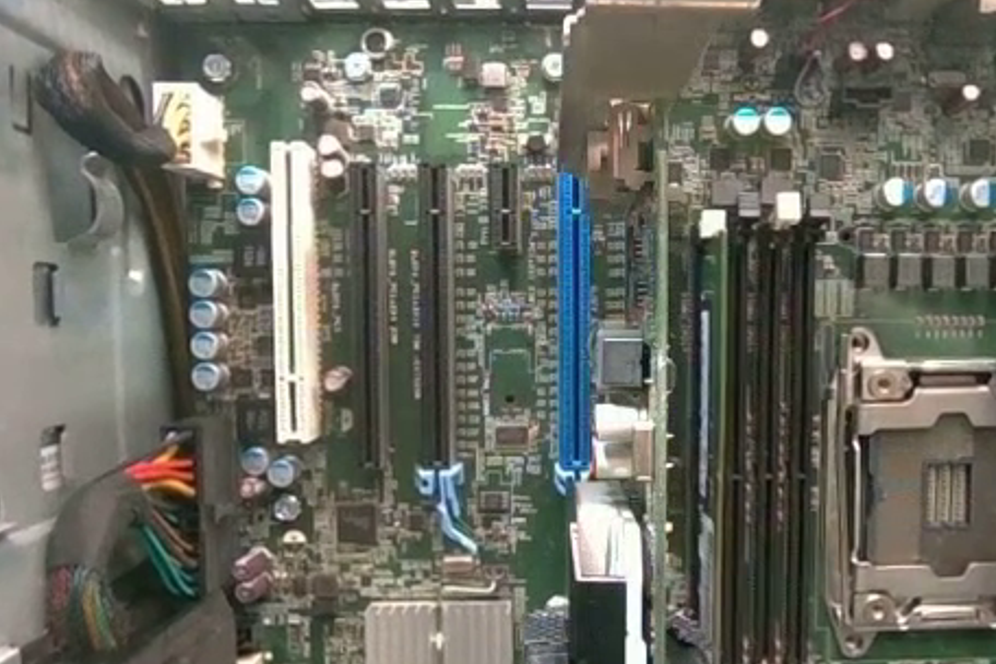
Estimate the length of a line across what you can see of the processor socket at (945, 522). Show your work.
Physical size ≈ 8.4 cm
Edge pixels: (945, 359), (945, 627)
Size in pixels = 627 - 359 = 268 px
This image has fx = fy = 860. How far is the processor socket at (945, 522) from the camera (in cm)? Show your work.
Distance from the camera = focal length * physical size / size in pixels = 860 * 8.4 / 268 = 27.0 cm
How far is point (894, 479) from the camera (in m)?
0.264
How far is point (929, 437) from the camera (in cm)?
26.4
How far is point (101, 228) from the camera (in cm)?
21.1
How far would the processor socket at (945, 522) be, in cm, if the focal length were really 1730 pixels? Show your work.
Distance from the camera = focal length * physical size / size in pixels = 1730 * 8.4 / 268 = 54.2 cm
